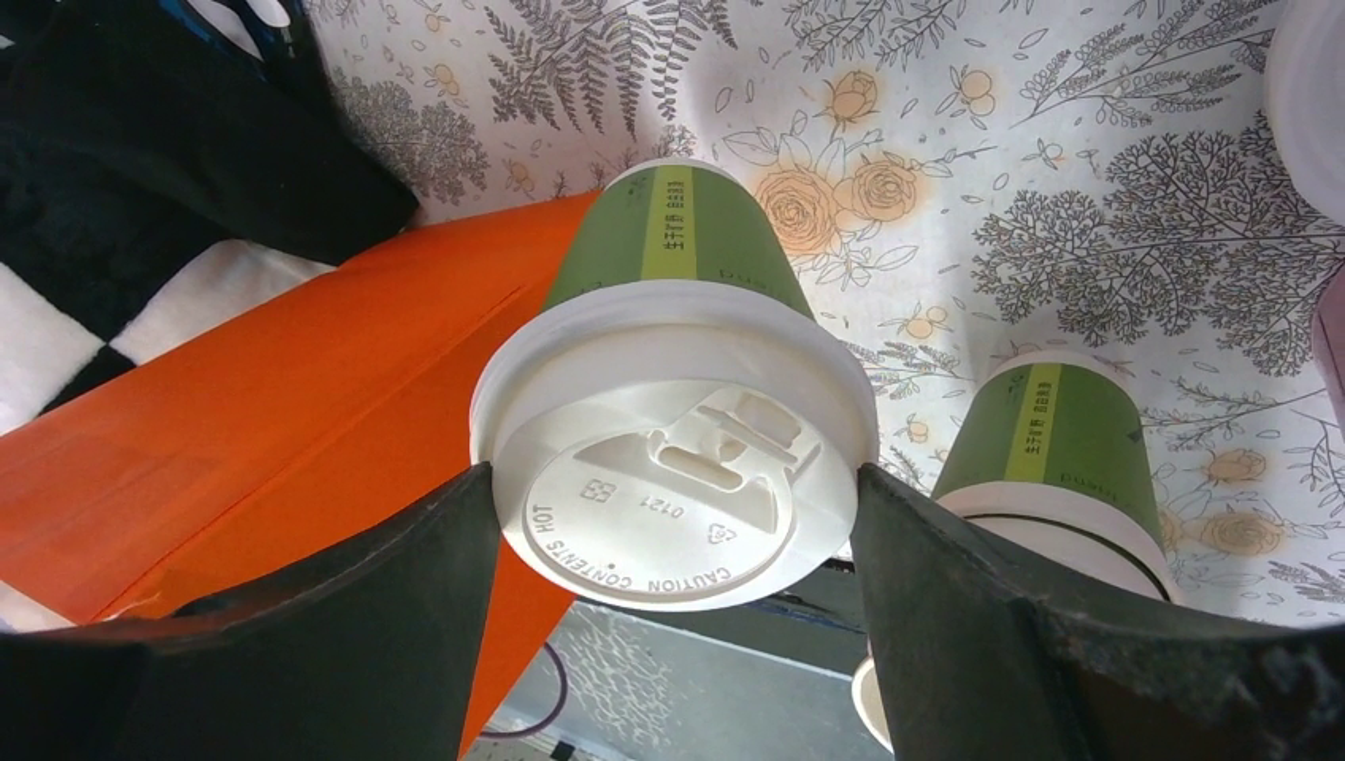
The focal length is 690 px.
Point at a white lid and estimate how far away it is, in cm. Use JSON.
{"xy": [674, 419], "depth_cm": 12.4}
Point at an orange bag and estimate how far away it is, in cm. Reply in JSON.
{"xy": [278, 435], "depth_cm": 20.0}
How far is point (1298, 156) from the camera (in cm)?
17.8
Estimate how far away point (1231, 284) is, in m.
0.244
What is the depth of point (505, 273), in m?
0.277
